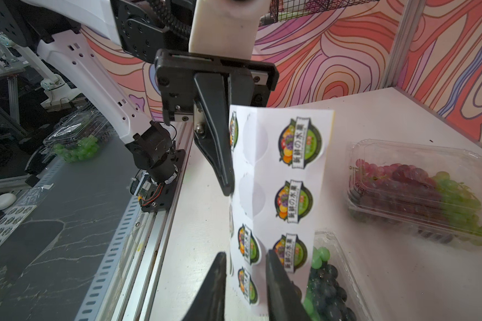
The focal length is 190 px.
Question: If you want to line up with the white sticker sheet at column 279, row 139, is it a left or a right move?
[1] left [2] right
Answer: 2

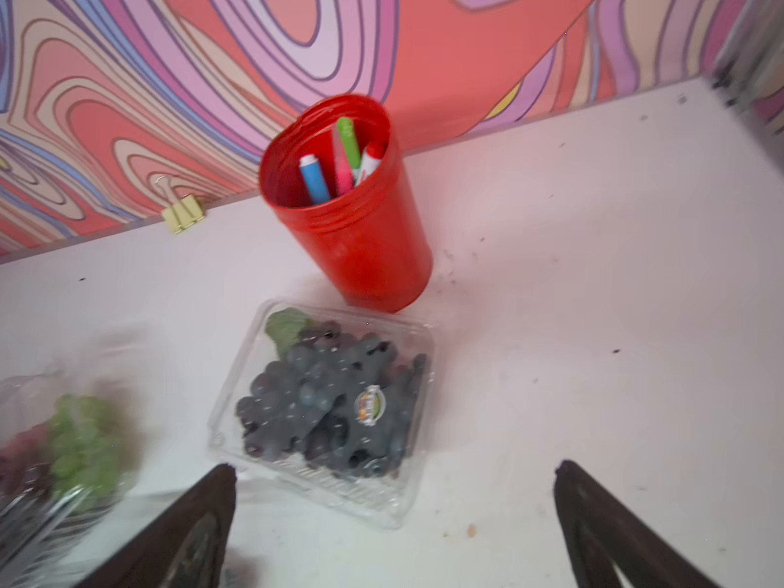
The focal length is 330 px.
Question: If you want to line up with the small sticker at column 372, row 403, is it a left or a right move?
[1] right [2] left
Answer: 2

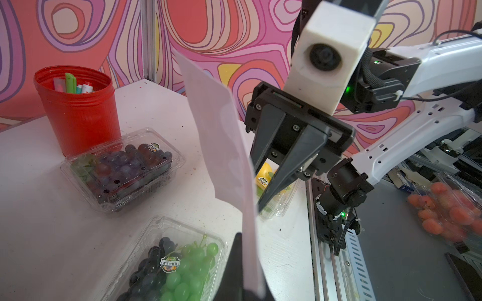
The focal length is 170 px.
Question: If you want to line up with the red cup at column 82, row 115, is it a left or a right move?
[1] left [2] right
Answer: 1

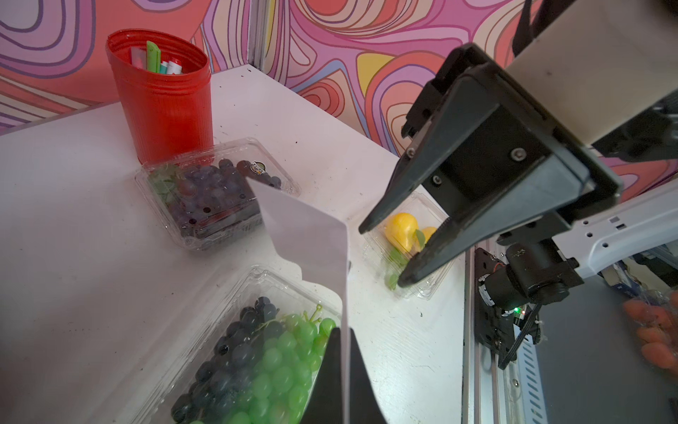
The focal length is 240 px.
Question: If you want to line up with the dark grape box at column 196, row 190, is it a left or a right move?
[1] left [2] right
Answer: 1

